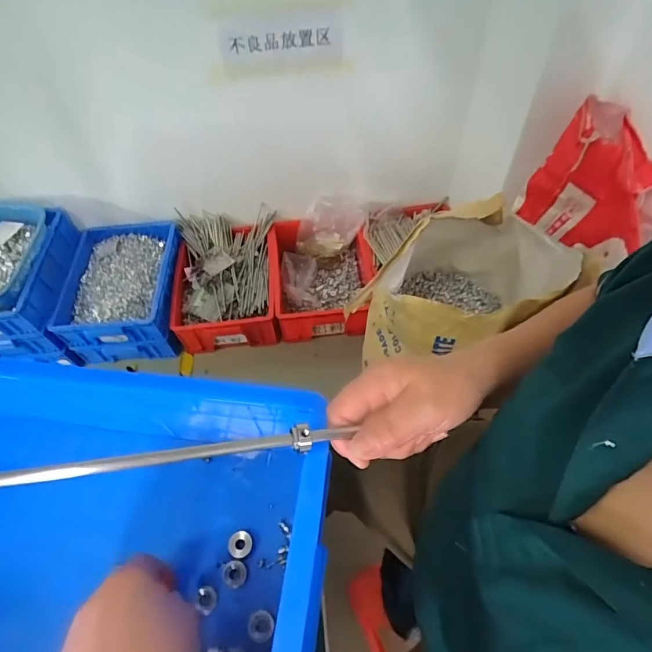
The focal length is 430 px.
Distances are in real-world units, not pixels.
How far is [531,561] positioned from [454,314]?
1.791 feet

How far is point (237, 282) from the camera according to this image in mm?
1391

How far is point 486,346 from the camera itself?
0.323 metres

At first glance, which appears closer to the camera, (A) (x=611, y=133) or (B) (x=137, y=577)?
(B) (x=137, y=577)

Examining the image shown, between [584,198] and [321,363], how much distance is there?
32.62 inches

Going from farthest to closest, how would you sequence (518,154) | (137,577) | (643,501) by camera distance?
(518,154), (137,577), (643,501)

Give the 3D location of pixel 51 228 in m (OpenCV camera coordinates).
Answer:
(-0.885, -0.314, 1.393)

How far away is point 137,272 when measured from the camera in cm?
138.9

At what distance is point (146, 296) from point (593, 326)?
1315 millimetres

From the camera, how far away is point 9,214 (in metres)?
1.331

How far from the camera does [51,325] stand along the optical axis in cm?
125.6

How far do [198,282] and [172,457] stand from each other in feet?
3.913

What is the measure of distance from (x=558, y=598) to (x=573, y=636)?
0.045 feet

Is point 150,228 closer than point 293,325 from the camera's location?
No

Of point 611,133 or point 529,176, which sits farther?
point 529,176

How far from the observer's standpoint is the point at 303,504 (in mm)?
284

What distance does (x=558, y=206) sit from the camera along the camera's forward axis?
94.8 cm

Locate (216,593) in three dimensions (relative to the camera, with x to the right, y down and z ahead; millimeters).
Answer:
(-87, 212, 341)

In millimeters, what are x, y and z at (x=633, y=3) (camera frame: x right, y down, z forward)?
(511, -536, 718)

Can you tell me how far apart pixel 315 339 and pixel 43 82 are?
3.687ft

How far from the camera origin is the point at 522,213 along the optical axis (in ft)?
3.443

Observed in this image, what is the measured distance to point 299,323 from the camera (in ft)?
4.252

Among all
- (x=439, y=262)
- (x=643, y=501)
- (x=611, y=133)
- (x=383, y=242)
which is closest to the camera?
(x=643, y=501)
